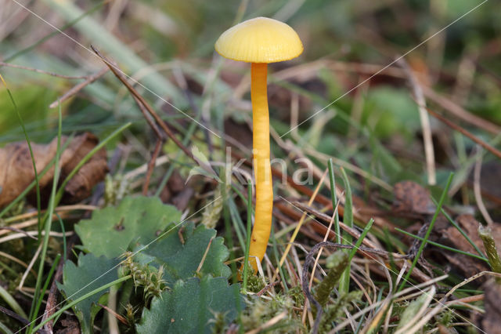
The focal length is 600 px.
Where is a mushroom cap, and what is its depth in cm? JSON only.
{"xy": [260, 41], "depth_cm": 11.9}
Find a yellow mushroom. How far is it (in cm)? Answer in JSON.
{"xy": [260, 52], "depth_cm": 11.8}
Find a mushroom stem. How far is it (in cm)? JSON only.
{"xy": [260, 165], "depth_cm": 13.3}
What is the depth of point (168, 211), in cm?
15.1
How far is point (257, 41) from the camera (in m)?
0.119
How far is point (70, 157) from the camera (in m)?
0.166
